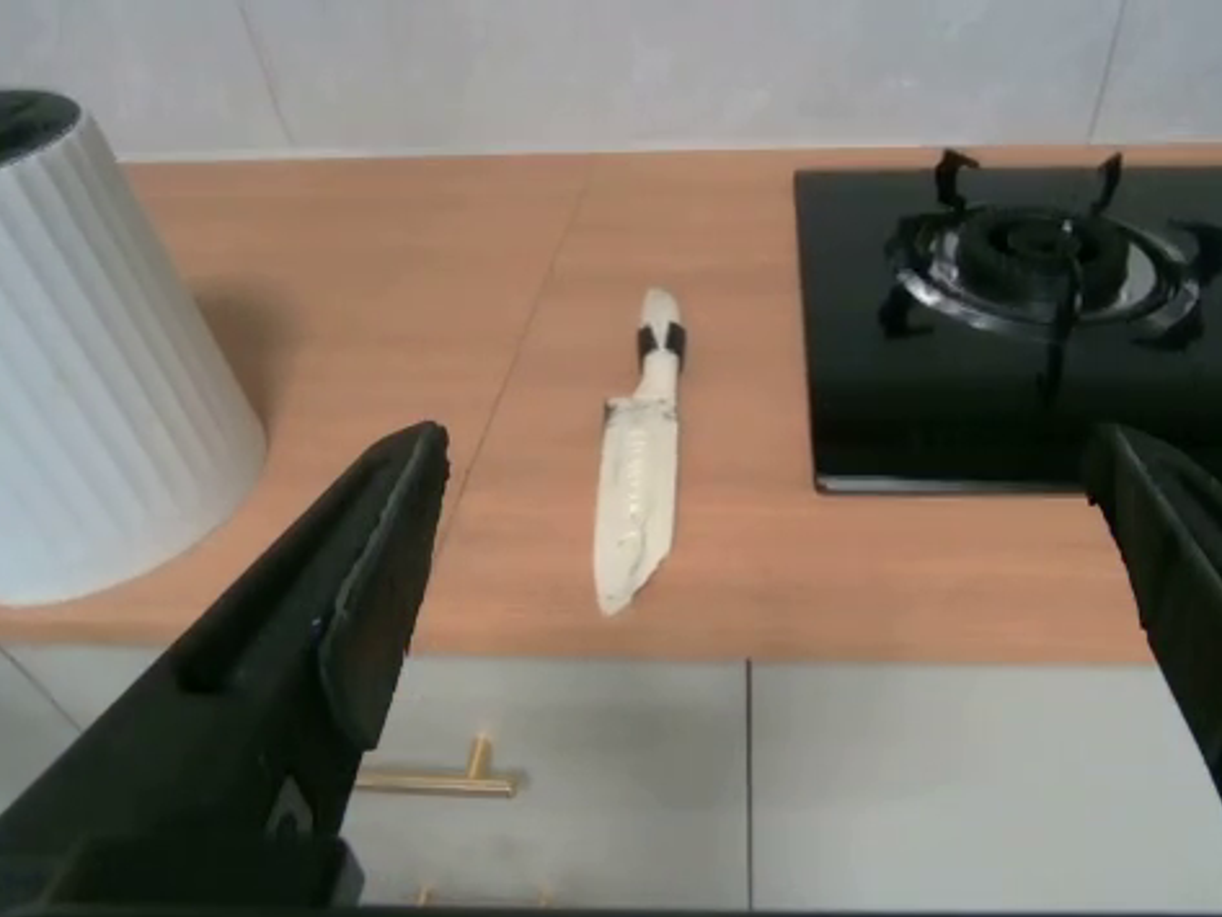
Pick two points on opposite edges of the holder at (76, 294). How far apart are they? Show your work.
Physical span ≈ 23.4 cm
Edges: (76, 104), (76, 597)
Apparent span = 597 - 104 = 493 px
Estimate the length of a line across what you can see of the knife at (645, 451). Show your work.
Physical span ≈ 4.3 cm
Edges: (601, 449), (678, 453)
Apparent span = √((678 - 601)² + (453 - 449)²) = 77 px
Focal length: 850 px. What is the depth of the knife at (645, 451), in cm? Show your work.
Distance from the camera = focal length · physical span / apparent span = 850 · 4.3 / 77 = 47.5 cm
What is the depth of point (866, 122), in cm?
83.9
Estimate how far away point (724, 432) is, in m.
0.493
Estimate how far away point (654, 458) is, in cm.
46.4
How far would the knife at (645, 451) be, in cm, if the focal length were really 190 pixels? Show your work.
Distance from the camera = focal length · physical span / apparent span = 190 · 4.3 / 77 = 10.6 cm
